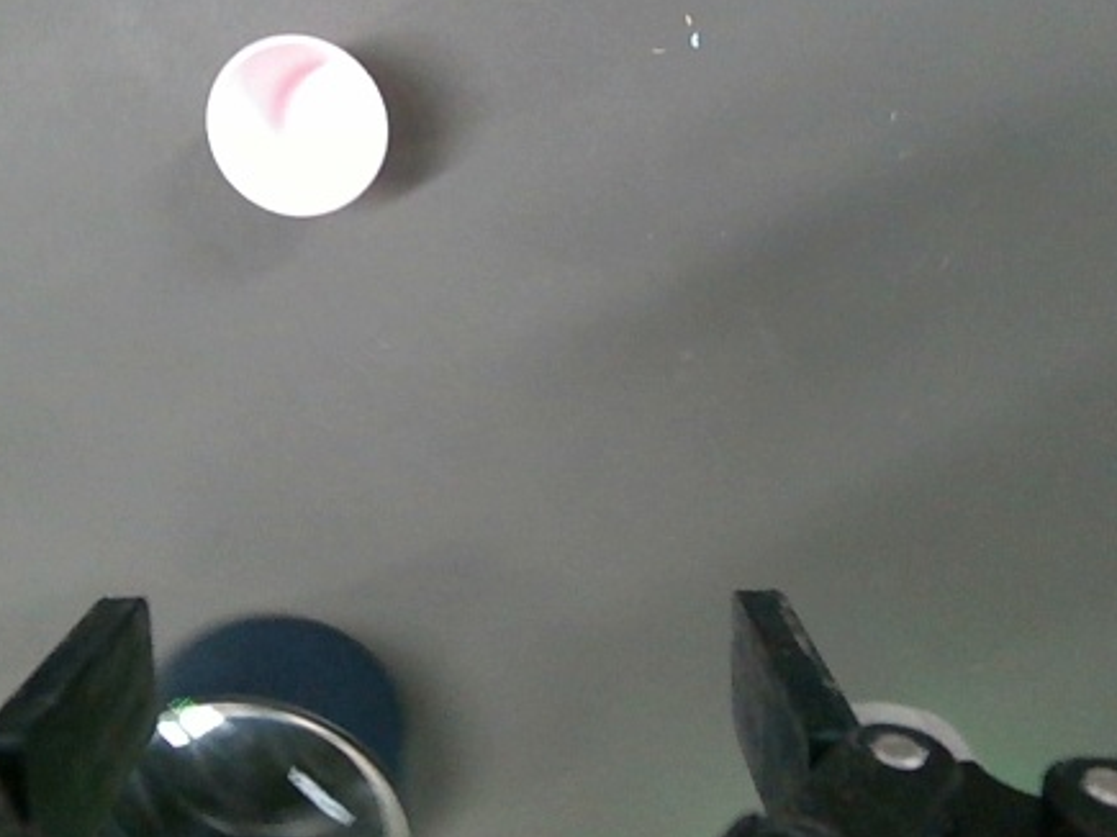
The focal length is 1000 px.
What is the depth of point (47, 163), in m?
0.49
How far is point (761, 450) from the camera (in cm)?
55.5
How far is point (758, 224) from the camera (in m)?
0.52
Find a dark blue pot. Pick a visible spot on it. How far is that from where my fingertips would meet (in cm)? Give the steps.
Where the fingertips would meet: at (446, 659), depth ~ 16.4 cm
Dark blue pot: at (291, 663), depth ~ 53.2 cm
Forward = object depth - fingertip depth = 53.2 - 16.4 = 36.8 cm
Right of the fingertips ~ -10.6 cm
Down from the fingertips ~ 14.2 cm
Straight-line distance = sqrt(forward**2 + right**2 + down**2) = sqrt(36.8**2 + (-10.6)**2 + 14.2**2) = 40.8 cm
